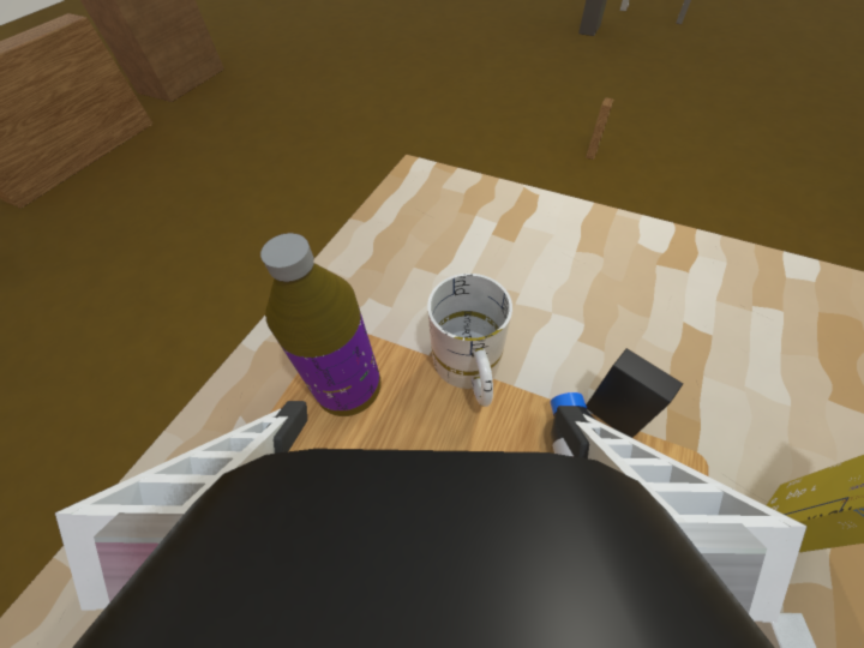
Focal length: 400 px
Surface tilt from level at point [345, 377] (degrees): 90
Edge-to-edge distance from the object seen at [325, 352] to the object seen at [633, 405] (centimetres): 20.1
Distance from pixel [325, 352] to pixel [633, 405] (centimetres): 25.3
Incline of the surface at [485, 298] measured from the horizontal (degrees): 90
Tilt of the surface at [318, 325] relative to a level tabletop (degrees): 61
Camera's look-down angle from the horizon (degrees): 55
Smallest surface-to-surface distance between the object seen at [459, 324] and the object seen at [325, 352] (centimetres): 5.5
